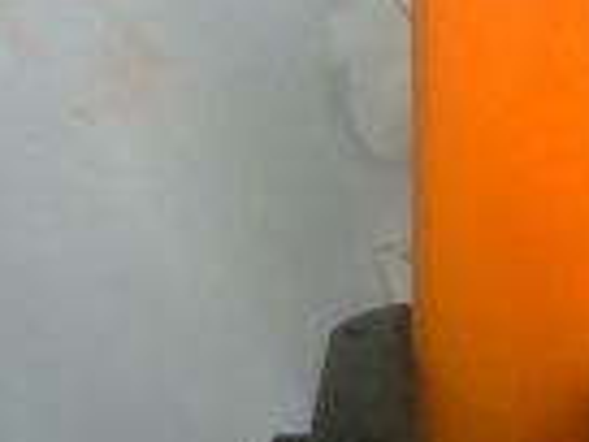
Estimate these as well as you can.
- camera range to the orange brush handle at (526,140): 3.4 inches
- the spot at pixel (543,49) distance to camera: 3.3 inches
- the spot at pixel (417,357) camera depth: 3.7 inches
- the spot at pixel (430,314) to the orange brush handle at (526,140) dist: 0.7 inches
- the spot at pixel (23,418) distance from viewpoint: 8.8 inches
- range offset the spot at pixel (23,10) behind the spot at pixel (465,327): 6.6 inches
- the spot at pixel (23,10)–the spot at pixel (465,327) distance: 7.8 inches
- the spot at pixel (391,36) camera distance: 9.1 inches
